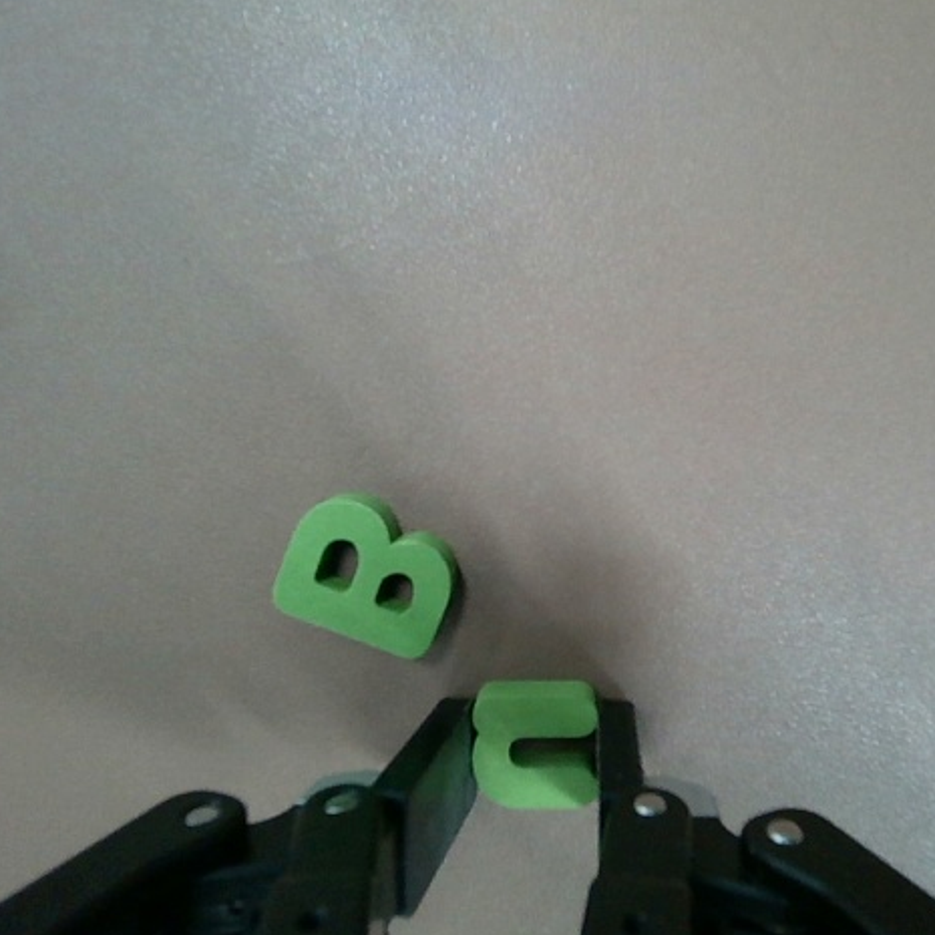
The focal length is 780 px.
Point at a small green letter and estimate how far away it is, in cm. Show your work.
Location: (533, 710)
Endpoints: (534, 682), (534, 809)
Apparent span = 809 - 682 = 127 px
Actual span ≈ 2.4 cm
Depth = focal length × actual span / apparent span = 780 × 2.4 / 127 = 14.7 cm
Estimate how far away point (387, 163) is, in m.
0.144
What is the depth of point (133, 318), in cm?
14.5
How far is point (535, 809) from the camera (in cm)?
15.9
